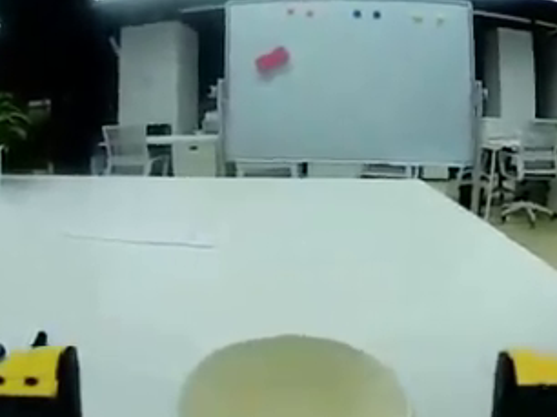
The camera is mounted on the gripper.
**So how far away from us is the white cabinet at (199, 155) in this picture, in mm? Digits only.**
3345

